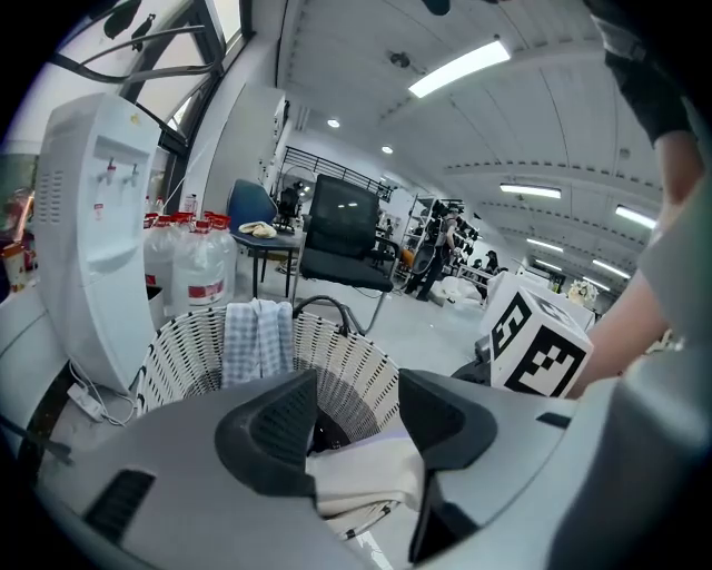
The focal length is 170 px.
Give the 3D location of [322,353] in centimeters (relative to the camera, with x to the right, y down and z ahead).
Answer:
(-8.4, 15.7, 38.3)

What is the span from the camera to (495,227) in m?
4.395

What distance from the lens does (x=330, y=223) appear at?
1.030 meters

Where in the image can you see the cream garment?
[362, 473]

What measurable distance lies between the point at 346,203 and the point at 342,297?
0.892 m

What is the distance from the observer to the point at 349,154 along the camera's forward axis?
4927 mm

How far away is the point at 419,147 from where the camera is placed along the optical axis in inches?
107.86

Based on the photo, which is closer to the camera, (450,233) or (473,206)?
(450,233)

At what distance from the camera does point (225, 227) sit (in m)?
0.808

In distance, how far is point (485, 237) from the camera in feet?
15.123

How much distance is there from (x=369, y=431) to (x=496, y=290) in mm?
1233

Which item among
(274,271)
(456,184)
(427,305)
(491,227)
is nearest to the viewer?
(274,271)

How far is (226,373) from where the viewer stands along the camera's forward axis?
0.956 ft

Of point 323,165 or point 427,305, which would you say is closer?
point 427,305

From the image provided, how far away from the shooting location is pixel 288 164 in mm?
5560

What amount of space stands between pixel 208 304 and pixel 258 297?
0.490m

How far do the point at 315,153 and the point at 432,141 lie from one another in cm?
526.8

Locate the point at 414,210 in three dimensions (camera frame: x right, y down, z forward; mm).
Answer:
(1290, -1742, 3491)
